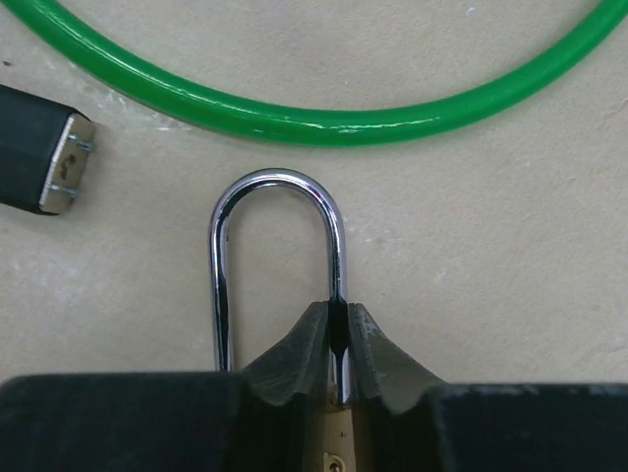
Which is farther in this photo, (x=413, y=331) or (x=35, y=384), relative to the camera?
(x=413, y=331)

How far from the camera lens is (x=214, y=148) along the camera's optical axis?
0.497 ft

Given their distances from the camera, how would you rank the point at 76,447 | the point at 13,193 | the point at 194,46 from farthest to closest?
the point at 194,46 → the point at 13,193 → the point at 76,447

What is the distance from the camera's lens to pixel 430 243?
162mm

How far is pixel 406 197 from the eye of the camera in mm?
160

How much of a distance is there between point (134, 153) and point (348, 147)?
7.4 centimetres

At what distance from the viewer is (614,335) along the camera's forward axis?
17.3 centimetres

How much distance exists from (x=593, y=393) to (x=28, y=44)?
175 mm

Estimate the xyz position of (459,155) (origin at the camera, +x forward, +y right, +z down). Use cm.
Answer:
(16.1, 5.6, -3.1)

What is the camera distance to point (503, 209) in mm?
164

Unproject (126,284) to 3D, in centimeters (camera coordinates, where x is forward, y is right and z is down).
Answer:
(15.2, -6.4, 1.7)

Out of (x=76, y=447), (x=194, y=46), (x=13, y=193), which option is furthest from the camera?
(x=194, y=46)

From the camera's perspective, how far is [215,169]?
15.2 centimetres

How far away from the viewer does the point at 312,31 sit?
152mm

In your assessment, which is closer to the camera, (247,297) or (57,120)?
(57,120)

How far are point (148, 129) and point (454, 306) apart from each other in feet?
0.424

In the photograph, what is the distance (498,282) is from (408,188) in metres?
0.053

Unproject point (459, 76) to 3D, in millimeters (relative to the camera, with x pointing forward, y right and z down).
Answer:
(158, 55, -60)

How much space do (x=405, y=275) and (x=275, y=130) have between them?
0.233 ft

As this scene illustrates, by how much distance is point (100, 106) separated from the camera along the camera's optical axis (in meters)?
0.147

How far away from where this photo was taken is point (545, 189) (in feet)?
0.542

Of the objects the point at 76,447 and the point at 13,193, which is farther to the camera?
the point at 13,193
